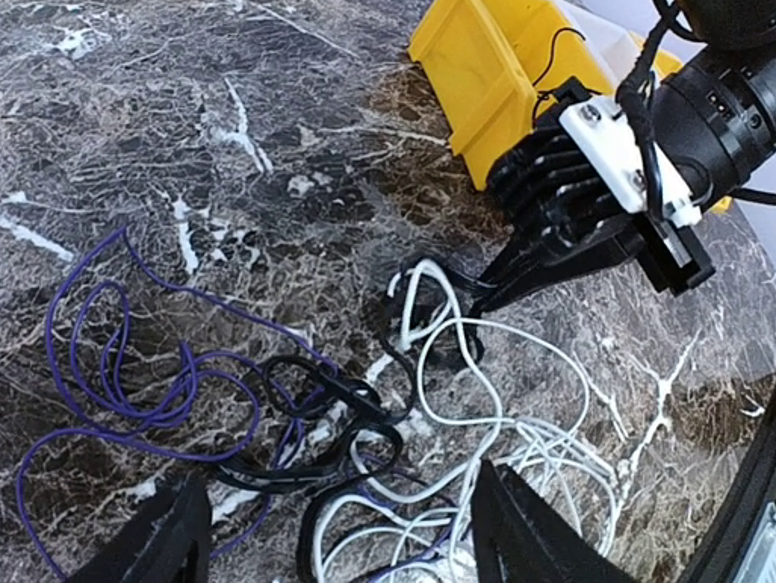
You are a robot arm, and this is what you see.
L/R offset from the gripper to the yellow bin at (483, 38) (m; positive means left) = -0.093
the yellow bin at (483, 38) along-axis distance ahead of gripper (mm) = 266
